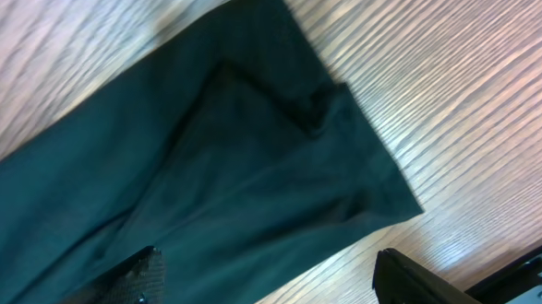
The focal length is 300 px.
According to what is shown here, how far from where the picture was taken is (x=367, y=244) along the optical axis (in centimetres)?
25.2

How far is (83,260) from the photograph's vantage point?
0.213 metres

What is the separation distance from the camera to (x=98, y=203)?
0.196 metres

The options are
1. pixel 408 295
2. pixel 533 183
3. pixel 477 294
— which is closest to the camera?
pixel 408 295

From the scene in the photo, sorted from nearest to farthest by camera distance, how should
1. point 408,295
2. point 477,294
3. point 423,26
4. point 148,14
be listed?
point 408,295 → point 148,14 → point 423,26 → point 477,294

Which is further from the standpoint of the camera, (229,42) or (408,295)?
(229,42)

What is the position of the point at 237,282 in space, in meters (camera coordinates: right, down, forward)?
(-0.027, 0.108, 0.245)

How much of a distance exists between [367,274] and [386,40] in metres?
0.200

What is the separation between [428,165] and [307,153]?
0.319 ft

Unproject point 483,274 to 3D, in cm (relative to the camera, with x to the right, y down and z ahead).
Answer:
(20.3, 11.8, 28.4)

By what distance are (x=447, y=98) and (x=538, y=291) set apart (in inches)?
8.48

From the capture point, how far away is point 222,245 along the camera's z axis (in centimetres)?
22.6

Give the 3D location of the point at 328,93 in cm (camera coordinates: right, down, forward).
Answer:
(3.5, -3.6, 18.3)

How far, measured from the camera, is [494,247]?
276mm

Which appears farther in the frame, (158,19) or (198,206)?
(198,206)

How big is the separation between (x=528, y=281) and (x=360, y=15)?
0.951ft

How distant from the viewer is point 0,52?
0.501 ft

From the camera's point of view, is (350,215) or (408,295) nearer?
(408,295)

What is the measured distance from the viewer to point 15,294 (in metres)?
0.216

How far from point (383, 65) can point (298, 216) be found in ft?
0.385

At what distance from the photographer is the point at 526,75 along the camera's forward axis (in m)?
0.198

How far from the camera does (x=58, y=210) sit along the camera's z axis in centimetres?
19.4
